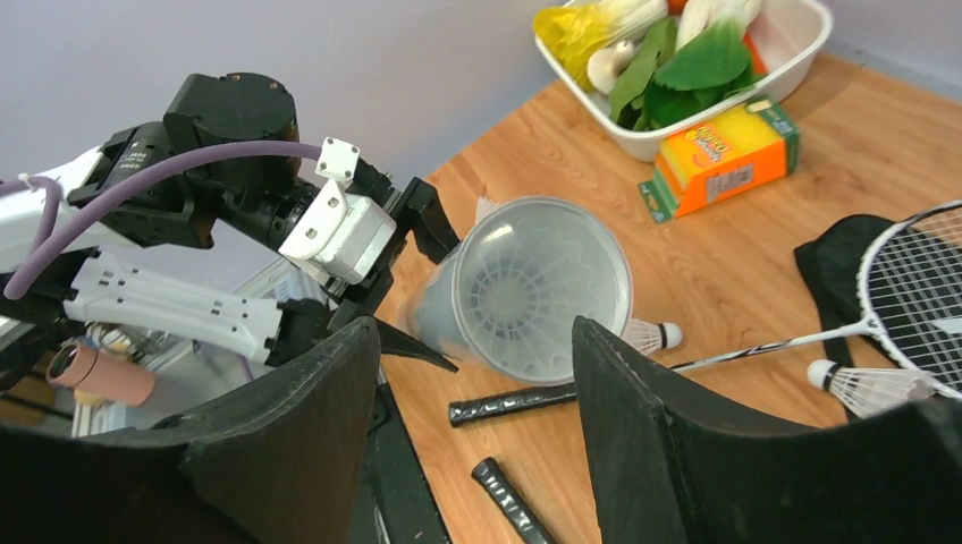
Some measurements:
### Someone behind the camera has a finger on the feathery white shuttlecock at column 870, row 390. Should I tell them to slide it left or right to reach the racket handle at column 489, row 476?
left

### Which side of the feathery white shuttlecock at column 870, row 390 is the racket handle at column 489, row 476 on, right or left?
left

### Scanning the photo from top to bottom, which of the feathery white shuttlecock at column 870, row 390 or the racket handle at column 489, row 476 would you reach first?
the feathery white shuttlecock

